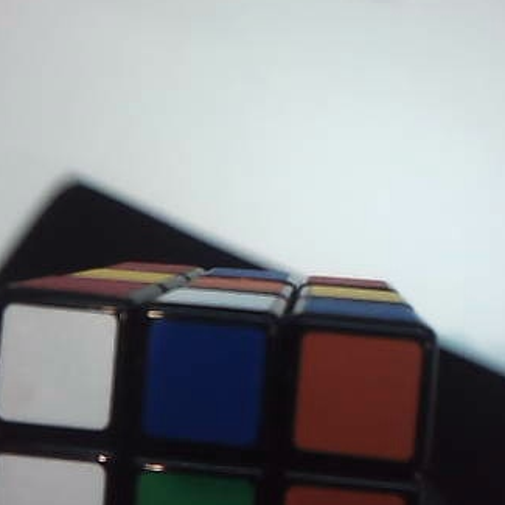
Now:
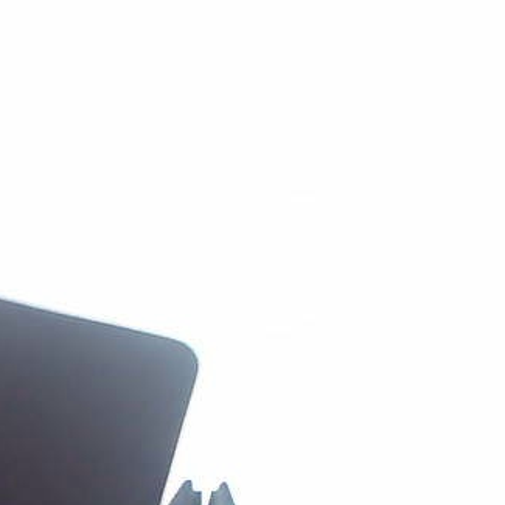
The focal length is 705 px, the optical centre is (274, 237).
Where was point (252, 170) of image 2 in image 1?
out of view
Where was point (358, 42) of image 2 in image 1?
out of view
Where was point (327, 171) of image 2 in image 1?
out of view
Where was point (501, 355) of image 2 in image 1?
out of view
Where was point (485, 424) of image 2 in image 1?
out of view
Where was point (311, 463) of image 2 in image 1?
out of view
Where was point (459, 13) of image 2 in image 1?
out of view
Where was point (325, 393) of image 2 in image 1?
out of view
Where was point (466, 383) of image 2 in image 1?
out of view
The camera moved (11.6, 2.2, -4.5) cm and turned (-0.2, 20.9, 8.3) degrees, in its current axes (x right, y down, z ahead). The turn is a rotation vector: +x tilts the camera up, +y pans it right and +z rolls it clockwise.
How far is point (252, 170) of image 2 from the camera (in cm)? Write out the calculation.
Same point in image 1: out of view, so can't triangulate
Depth by eye ≈ 43.5 cm
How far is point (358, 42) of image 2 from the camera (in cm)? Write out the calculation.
Same point in image 1: out of view, so can't triangulate
Depth by eye ≈ 47.7 cm
